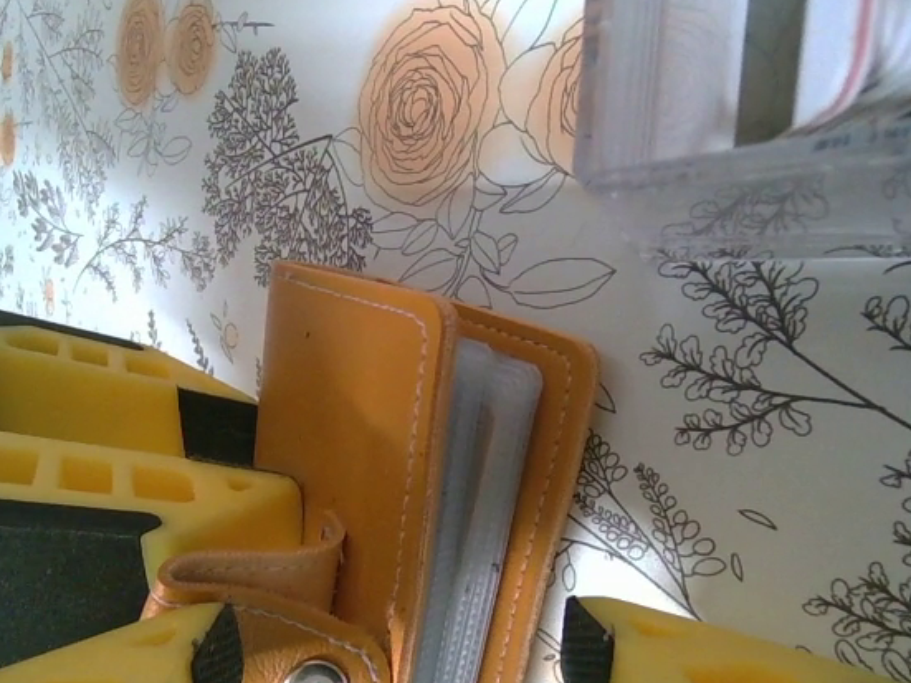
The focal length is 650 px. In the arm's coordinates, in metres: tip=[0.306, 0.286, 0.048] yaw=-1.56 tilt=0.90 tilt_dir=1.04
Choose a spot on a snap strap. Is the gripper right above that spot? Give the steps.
Snap strap: pixel (308, 682)
Where the gripper would land: (441, 613)
Gap right in the picture ≈ -0.010 m
Gap up in the picture ≈ -0.008 m
Picture right, in the arm's axes = (cos(yaw), sin(yaw)) = (cos(-1.56), sin(-1.56)) = (0.011, -1.000)
Picture up, in the arm's axes = (-sin(yaw), cos(yaw)) = (1.000, 0.011)
Move = gap right × picture right + gap up × picture up = -0.010 × (0.011, -1.000) + (-0.008) × (1.000, 0.011) = (-0.008, 0.010) m
Target = tip + move = (0.306, 0.286) + (-0.008, 0.010) = (0.298, 0.296) m
Distance to move = √((-0.008)² + 0.010²) = 0.013 m
Lined up (within 0.02 m)? 0.013 < 0.02, so yes
